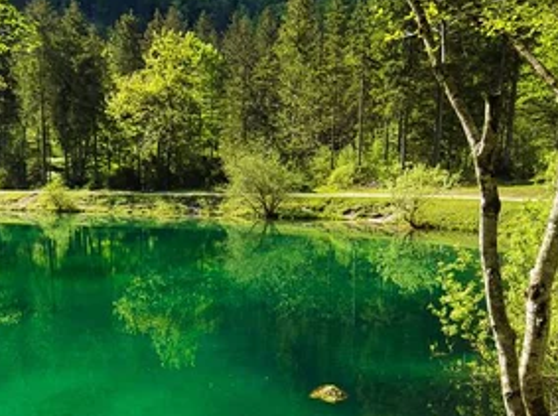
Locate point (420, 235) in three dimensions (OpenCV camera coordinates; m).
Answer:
(10.51, 2.27, 53.46)

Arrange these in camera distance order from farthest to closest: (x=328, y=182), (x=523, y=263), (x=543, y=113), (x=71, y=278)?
1. (x=328, y=182)
2. (x=543, y=113)
3. (x=71, y=278)
4. (x=523, y=263)

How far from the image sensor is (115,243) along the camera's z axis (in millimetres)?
53487

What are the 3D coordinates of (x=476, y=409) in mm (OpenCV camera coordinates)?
(5354, 5560, 19062)

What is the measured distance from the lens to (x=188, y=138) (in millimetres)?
77850

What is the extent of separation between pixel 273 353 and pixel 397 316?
7881mm

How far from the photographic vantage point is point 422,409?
62.8ft

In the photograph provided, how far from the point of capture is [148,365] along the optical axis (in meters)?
23.4

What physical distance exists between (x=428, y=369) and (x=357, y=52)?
5348cm

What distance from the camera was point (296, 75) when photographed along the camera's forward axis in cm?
7945

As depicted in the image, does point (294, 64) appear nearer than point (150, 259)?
No

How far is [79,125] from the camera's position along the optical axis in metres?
79.2

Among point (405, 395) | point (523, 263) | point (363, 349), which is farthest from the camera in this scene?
point (363, 349)

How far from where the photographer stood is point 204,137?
78.7 m

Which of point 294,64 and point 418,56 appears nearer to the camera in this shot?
point 418,56

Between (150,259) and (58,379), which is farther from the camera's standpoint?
(150,259)

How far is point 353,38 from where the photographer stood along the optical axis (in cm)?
7403

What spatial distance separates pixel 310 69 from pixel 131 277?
43.9 m

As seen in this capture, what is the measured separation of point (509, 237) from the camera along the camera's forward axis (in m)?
18.3

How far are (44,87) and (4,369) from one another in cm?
6244

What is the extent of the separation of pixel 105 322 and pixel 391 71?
4391cm

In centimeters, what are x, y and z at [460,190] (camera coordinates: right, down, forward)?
(1558, -129, 6290)

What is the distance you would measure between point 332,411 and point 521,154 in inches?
2167
